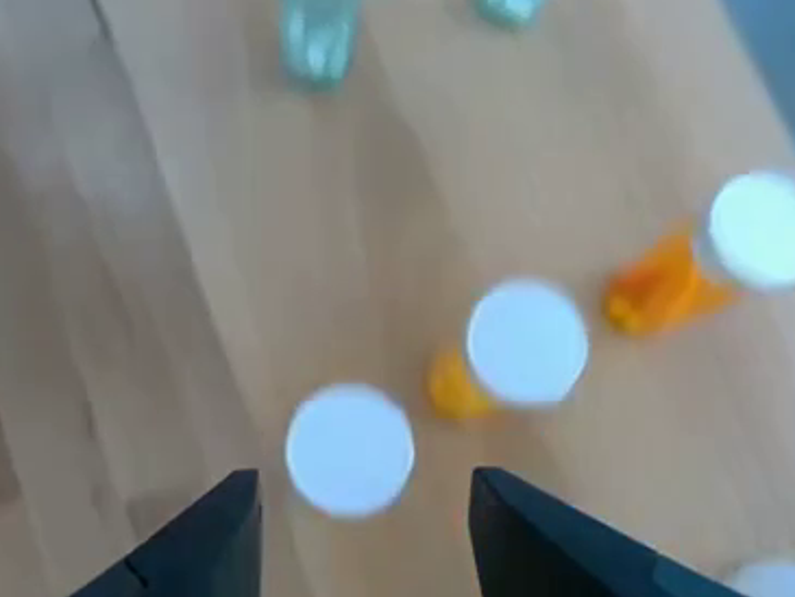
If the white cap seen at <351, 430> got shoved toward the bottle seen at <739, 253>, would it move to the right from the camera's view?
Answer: yes
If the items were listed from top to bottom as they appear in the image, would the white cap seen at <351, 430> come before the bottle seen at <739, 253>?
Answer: no
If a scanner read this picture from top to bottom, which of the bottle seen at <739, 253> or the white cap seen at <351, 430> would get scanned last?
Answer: the white cap
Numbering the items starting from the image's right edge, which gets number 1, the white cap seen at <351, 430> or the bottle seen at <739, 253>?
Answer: the bottle
